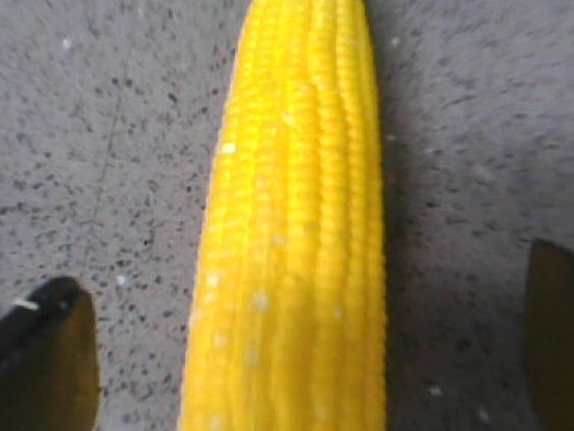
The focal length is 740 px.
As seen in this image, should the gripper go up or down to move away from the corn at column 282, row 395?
up
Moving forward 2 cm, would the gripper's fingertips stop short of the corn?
Yes
